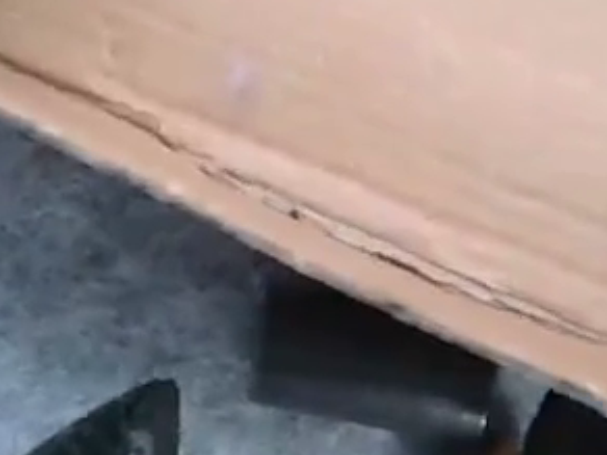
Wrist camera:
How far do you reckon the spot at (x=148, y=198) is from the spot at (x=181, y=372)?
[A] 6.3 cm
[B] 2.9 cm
[B] 2.9 cm
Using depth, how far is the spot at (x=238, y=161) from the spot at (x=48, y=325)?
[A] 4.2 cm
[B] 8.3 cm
[A] 4.2 cm
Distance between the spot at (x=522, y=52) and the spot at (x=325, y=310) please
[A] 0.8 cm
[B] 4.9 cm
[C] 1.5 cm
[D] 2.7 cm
[B] 4.9 cm
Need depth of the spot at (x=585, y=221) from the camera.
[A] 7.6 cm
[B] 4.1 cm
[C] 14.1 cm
[C] 14.1 cm
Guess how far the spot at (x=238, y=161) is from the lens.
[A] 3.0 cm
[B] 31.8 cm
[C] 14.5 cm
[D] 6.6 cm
[C] 14.5 cm
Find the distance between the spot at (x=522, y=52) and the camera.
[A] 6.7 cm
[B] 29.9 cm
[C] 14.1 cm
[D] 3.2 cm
[C] 14.1 cm
